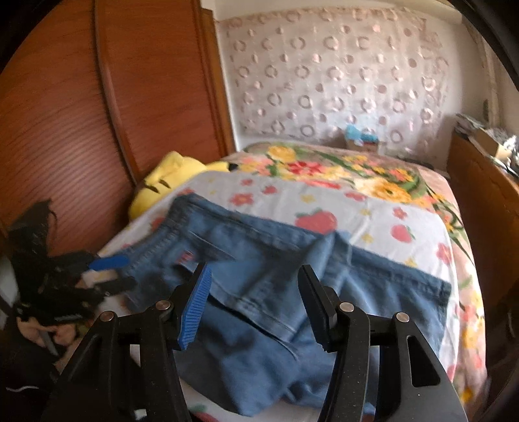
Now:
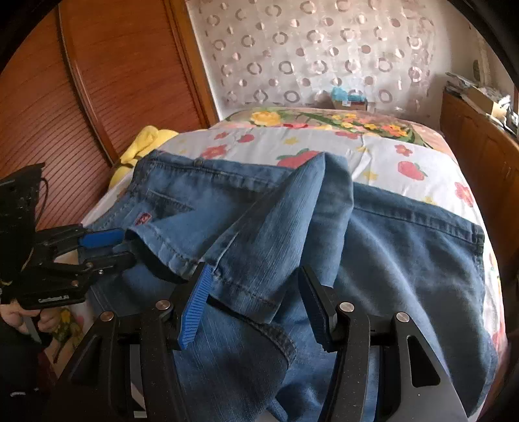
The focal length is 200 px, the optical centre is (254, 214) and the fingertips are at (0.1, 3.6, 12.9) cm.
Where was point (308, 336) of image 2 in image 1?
[312, 350]
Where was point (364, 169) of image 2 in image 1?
[363, 232]
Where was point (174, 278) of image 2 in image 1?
[222, 307]
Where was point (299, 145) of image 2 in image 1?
[314, 204]
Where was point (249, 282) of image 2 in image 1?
[279, 316]
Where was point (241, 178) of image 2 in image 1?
[270, 237]
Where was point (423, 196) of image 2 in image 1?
[407, 257]
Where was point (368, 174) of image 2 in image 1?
[365, 237]
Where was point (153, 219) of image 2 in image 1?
[196, 259]
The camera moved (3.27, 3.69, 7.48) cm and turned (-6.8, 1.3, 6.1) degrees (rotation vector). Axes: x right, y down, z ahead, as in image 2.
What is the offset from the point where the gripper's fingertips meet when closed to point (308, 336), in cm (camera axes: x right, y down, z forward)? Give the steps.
In image 1: (312, 350)
Lens distortion: too large to triangulate
Estimated depth ~ 11.2 cm
Right of the camera ~ 3.6 cm
Down from the camera ~ 8.2 cm
From the fingertips = (right, down, depth) - fingertips = (3.6, 8.2, 11.2) - (0.1, 3.6, 12.9) = (3.5, 4.6, -1.7) cm
Between the fingers? no
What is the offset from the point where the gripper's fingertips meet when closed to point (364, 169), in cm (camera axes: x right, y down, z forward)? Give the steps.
In image 1: (363, 232)
Lens distortion: too large to triangulate
Estimated depth ~ 24.2 cm
Right of the camera ~ 15.4 cm
Down from the camera ~ -6.3 cm
From the fingertips = (right, down, depth) - fingertips = (15.4, -6.3, 24.2) - (0.1, 3.6, 12.9) = (15.3, -9.9, 11.3) cm
Between the fingers? no
